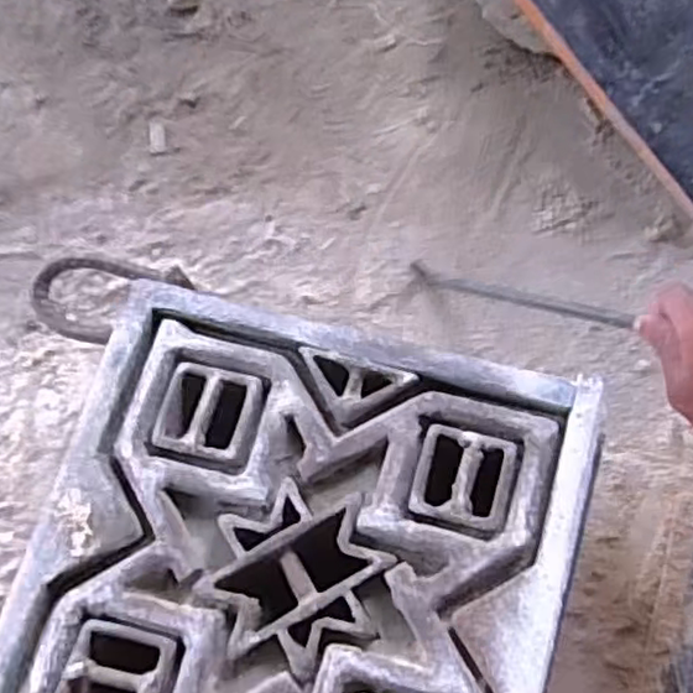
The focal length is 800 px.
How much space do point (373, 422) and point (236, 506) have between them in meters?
0.071

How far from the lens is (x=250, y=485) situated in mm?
359

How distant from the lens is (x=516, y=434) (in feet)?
1.150

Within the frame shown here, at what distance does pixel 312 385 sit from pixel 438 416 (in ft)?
0.198

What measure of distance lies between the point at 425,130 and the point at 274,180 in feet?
0.421

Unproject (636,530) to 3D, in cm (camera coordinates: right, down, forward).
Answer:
(21.2, 13.5, 54.8)

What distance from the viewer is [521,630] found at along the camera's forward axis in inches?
12.53

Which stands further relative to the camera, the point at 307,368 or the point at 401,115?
the point at 401,115

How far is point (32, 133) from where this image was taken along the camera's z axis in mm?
704

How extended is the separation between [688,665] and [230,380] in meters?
0.377

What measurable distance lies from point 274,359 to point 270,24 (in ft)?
1.427

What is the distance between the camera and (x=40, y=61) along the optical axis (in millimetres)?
724

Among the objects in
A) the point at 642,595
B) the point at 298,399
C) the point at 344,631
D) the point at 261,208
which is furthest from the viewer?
the point at 261,208

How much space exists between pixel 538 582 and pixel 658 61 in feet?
1.462

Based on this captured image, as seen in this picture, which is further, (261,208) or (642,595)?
(261,208)

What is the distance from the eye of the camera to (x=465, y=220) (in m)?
0.635

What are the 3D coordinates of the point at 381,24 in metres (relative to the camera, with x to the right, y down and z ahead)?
(0.034, -0.267, 0.697)

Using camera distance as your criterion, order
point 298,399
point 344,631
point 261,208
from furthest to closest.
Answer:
point 261,208 → point 298,399 → point 344,631

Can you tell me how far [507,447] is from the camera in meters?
0.348

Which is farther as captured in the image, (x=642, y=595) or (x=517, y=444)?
(x=642, y=595)

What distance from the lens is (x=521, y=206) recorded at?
63.3cm

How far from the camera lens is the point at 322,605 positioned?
338 mm

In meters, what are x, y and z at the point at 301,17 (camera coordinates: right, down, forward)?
(-0.033, -0.273, 0.713)
